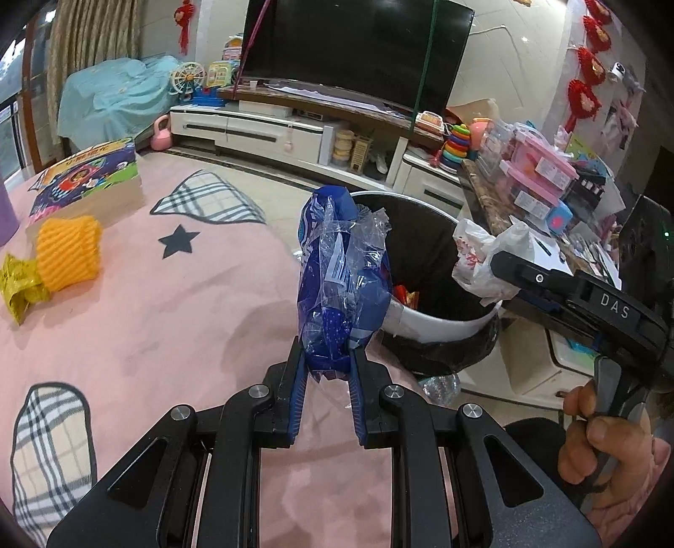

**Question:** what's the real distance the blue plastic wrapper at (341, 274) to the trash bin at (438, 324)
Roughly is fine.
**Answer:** 10cm

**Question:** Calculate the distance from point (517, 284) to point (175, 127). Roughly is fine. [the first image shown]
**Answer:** 195cm

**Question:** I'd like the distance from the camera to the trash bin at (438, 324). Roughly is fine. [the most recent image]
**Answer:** 17cm

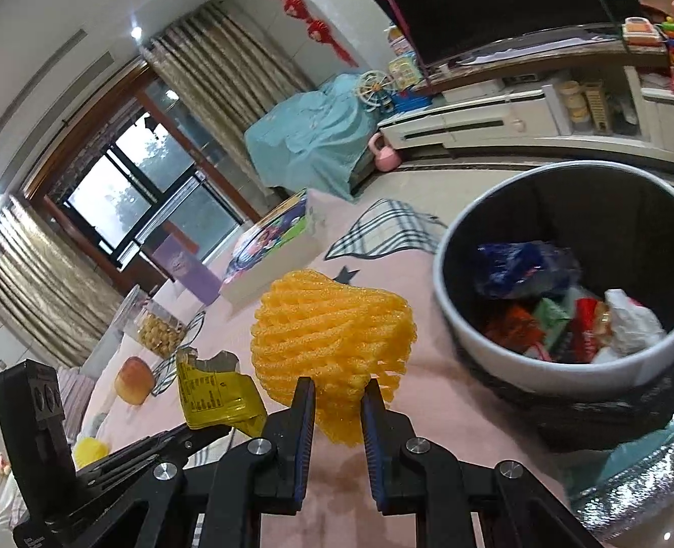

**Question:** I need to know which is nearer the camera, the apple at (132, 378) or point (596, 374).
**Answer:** point (596, 374)

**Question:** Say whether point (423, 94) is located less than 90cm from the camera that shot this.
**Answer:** no

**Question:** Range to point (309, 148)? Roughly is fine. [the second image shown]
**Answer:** 181cm

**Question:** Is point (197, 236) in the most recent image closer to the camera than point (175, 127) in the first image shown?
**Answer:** no

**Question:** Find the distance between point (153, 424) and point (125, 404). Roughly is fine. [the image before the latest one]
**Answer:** 3cm

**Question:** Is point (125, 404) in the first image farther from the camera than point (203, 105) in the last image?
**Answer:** no

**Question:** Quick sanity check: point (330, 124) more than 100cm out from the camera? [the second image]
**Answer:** yes

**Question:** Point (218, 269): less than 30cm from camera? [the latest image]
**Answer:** no

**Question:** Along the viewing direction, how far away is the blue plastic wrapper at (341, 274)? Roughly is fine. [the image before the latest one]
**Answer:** 12cm

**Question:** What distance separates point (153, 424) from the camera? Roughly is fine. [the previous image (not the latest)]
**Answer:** 12cm

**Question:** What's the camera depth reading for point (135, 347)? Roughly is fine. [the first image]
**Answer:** 15cm

